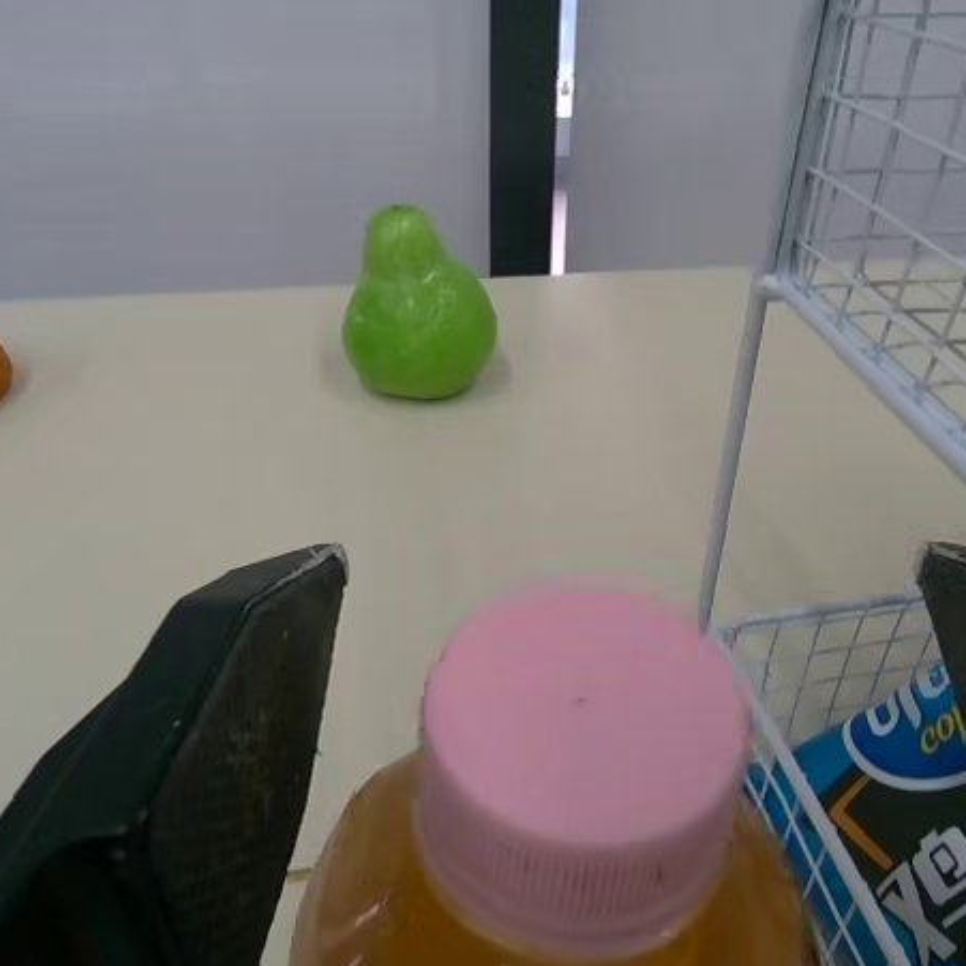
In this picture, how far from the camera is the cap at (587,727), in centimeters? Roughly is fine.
Its depth is about 7 cm.

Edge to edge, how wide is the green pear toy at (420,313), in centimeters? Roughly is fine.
About 7 cm.

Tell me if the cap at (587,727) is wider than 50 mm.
No

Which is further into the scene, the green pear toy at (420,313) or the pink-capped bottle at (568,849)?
The green pear toy.

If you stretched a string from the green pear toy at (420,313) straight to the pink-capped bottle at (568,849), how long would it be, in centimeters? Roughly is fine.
Roughly 34 cm.

